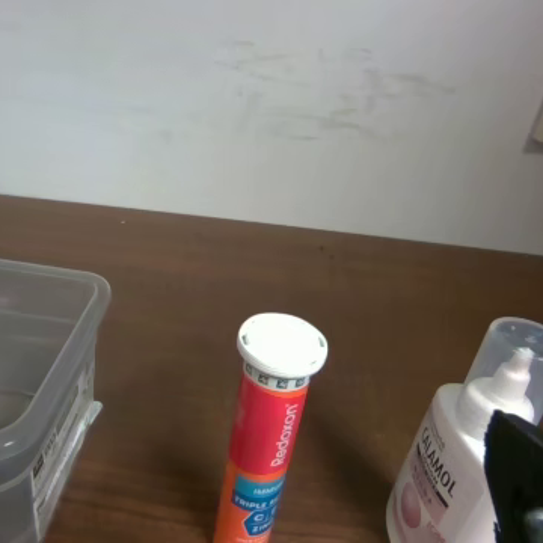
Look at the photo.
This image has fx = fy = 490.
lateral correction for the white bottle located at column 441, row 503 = right
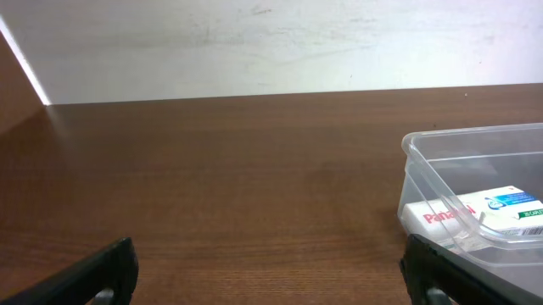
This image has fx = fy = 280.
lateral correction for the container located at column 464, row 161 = right
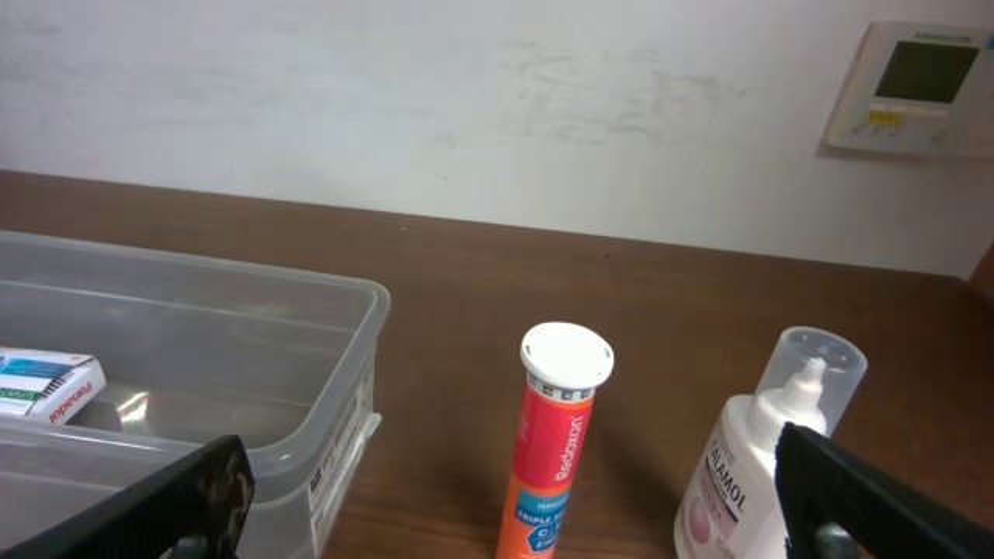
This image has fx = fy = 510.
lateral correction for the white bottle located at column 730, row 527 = right
